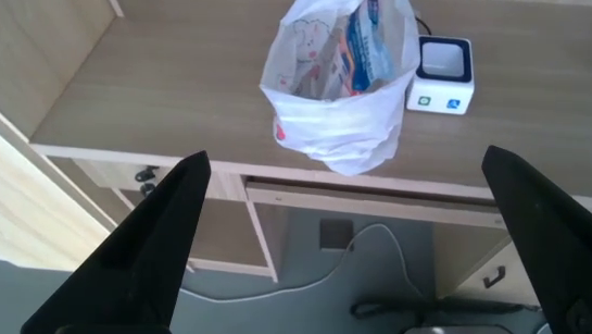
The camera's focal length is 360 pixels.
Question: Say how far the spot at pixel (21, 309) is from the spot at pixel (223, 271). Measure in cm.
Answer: 66.2 cm

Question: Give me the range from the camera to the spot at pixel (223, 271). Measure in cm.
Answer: 114.3 cm

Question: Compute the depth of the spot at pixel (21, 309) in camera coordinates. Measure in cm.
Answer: 117.2 cm

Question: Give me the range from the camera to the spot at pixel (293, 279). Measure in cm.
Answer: 111.6 cm

